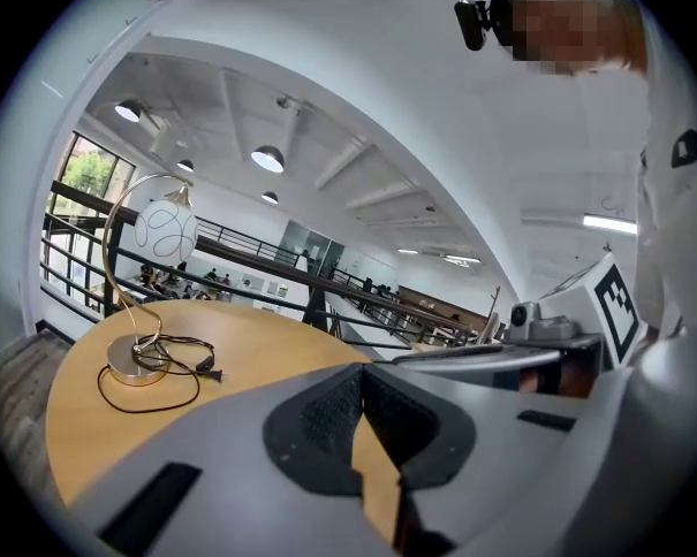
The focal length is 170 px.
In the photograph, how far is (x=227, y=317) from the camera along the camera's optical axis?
2.038 feet

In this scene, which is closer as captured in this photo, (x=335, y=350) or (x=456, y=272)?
(x=335, y=350)

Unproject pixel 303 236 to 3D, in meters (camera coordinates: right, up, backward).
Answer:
(-1.621, 1.515, -6.092)

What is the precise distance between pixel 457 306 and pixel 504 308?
1.470 metres

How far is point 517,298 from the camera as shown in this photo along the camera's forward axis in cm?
334.4

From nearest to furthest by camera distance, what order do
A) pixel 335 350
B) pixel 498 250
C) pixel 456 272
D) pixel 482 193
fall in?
pixel 335 350 < pixel 482 193 < pixel 498 250 < pixel 456 272

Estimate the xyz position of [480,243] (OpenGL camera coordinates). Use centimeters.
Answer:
(181.9, 49.1, -201.1)

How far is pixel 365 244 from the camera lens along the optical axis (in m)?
6.360

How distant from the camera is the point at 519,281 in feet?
9.911

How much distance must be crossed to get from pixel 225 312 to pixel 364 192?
5.098 meters

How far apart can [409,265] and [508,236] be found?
3.921 metres

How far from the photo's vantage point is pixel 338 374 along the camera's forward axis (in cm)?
9.4

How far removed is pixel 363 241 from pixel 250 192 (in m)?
4.251

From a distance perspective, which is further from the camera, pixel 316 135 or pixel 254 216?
pixel 254 216

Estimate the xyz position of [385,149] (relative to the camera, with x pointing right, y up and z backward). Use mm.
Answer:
(292, 1065, -1214)

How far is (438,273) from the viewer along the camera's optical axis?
5784 mm

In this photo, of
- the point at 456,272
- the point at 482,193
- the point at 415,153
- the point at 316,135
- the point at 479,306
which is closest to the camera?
the point at 415,153

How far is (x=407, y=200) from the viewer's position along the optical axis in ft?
13.598

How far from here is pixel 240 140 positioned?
3499mm

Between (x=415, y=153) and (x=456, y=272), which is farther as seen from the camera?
(x=456, y=272)

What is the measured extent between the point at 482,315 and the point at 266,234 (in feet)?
25.022

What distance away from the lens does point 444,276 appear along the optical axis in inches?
221.18

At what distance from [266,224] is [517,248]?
282.14 inches
